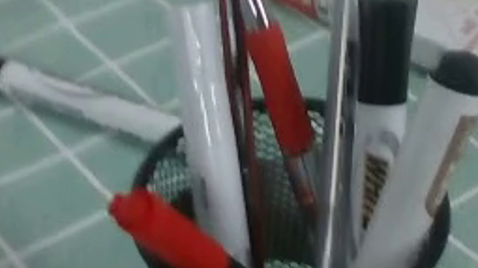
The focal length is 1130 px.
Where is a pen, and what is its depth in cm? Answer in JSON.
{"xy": [450, 105], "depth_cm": 25.8}
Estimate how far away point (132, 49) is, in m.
0.53
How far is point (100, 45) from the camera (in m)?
0.53
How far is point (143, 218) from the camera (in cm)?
26.3
